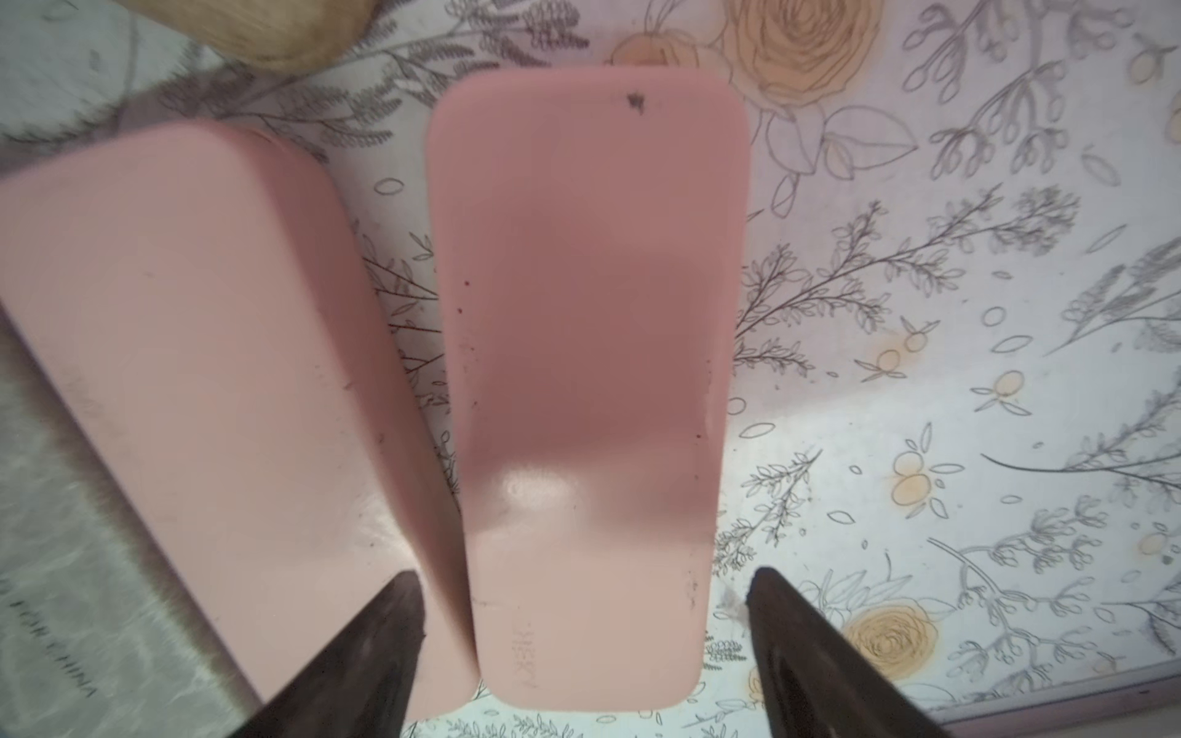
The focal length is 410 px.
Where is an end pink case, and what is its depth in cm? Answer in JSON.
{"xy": [587, 318], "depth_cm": 8.9}
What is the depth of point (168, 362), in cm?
9.3
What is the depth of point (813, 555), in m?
0.144
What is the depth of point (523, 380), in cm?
9.2
